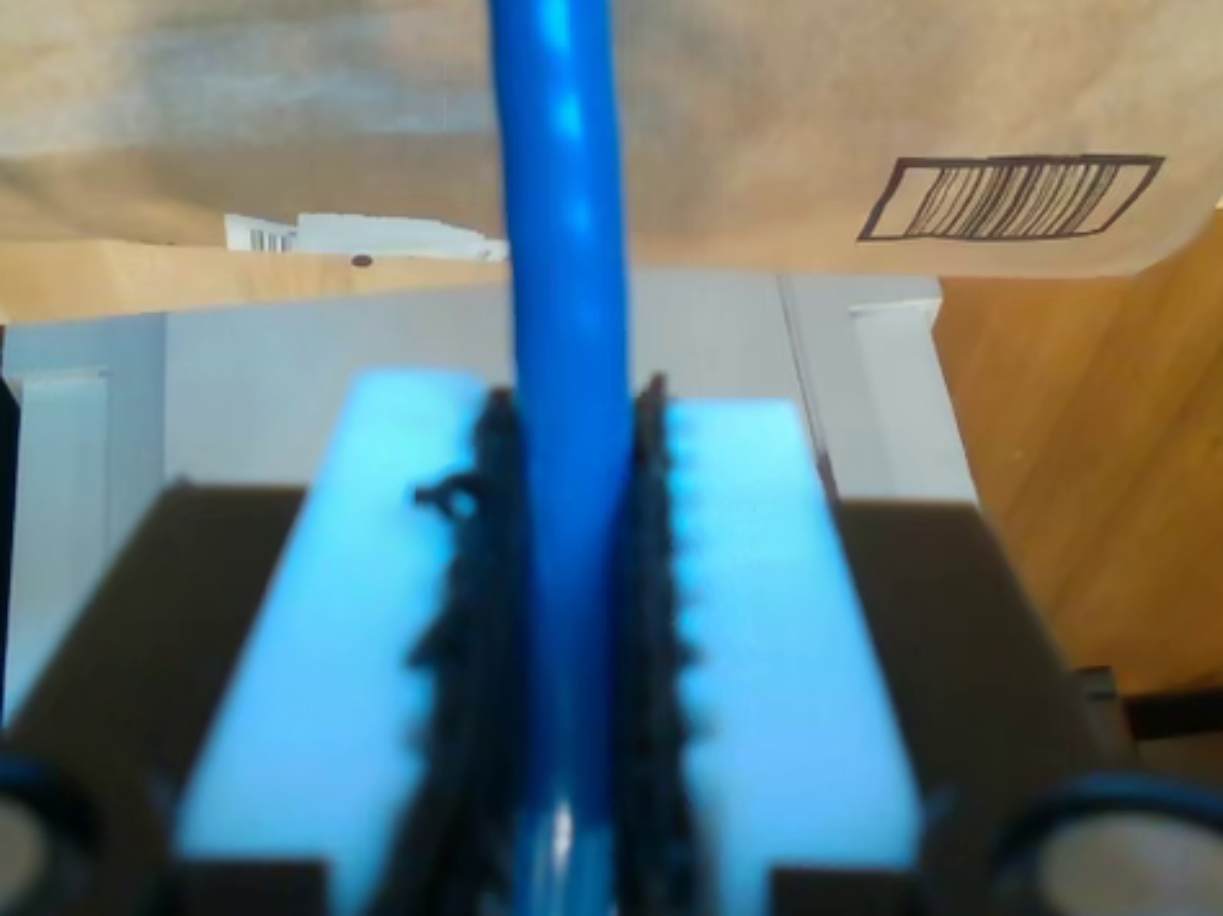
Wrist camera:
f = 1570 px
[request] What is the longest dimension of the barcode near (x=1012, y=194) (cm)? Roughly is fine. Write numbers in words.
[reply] seven centimetres
